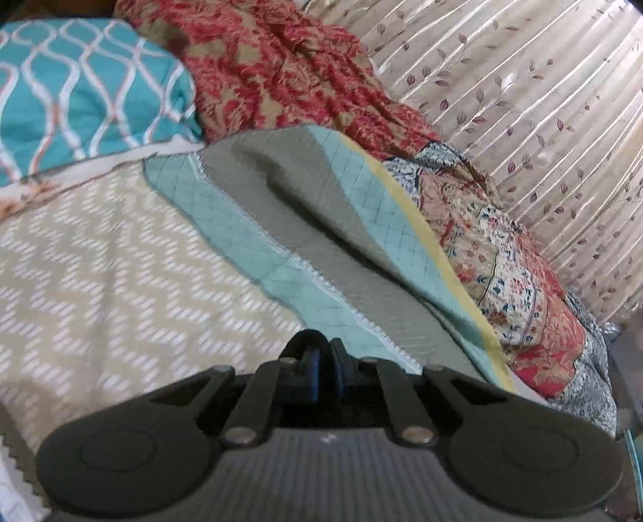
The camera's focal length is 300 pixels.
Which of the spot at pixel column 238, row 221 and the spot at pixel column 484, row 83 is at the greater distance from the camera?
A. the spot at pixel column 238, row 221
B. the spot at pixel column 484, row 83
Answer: B
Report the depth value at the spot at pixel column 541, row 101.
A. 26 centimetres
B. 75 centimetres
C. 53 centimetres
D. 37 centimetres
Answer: B
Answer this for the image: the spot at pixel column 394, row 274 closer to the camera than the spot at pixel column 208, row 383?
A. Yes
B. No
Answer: B
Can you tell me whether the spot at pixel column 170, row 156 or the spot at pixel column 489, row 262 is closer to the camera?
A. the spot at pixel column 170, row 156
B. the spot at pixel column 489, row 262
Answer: A
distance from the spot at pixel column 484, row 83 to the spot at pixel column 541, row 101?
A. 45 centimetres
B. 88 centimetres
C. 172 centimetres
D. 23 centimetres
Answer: D
